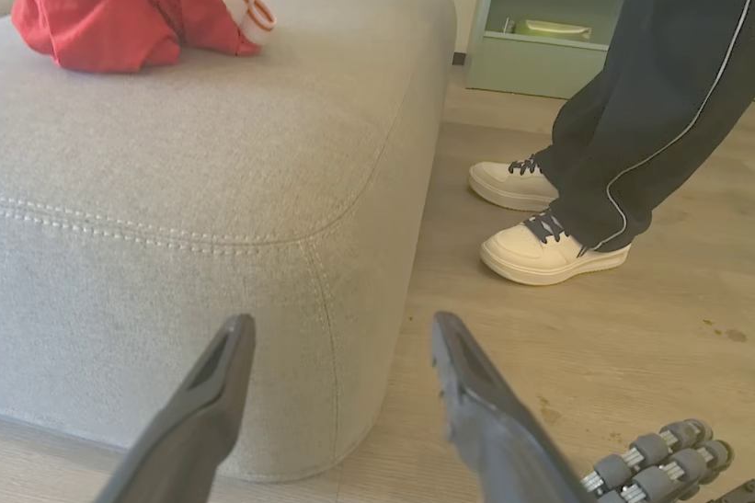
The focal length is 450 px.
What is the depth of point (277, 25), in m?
0.476
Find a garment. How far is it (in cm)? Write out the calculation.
Pixel: (107, 11)
Endpoints: (12, 13), (270, 13)
Apparent span = 270 - 12 = 258 px
Actual span ≈ 19.5 cm
Distance from the camera = focal length × actual span / apparent span = 450 × 19.5 / 258 = 34.0 cm
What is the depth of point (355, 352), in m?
0.319
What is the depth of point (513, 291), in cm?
76.4
